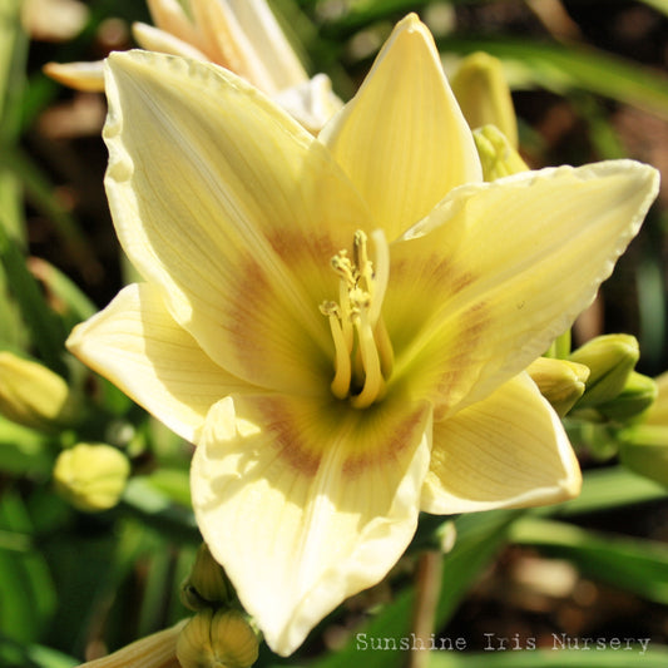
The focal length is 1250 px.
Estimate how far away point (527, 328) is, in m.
0.24
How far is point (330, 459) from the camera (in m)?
0.26
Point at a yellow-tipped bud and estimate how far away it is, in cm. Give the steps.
Location: (485, 94)
Endpoints: (466, 57), (513, 147)
Apparent size = √((513 - 466)² + (147 - 57)²) = 102 px
True size ≈ 2.4 cm
Depth = focal length × true size / apparent size = 1250 × 2.4 / 102 = 29.4 cm
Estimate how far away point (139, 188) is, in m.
0.25
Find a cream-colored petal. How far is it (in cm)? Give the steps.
Location: (227, 214)
Endpoints: (142, 52), (320, 387)
Apparent size = √((320 - 142)² + (387 - 52)²) = 379 px
True size ≈ 7.8 cm
Depth = focal length × true size / apparent size = 1250 × 7.8 / 379 = 25.7 cm
